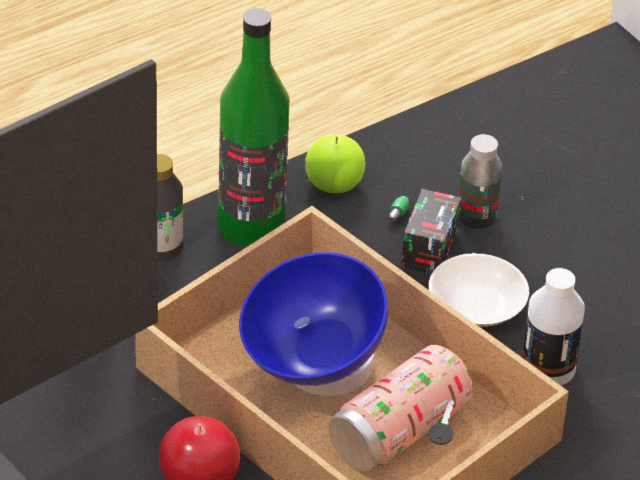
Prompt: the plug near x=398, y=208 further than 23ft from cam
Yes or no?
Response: no

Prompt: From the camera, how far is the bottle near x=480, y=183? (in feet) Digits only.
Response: 9.8

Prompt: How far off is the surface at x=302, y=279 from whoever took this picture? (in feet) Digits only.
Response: 9.4

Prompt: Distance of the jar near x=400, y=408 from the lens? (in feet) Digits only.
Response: 9.0

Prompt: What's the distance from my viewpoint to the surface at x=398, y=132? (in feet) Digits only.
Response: 10.4

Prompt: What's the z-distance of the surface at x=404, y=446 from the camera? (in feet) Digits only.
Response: 9.1

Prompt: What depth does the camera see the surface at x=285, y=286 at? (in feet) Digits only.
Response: 9.4

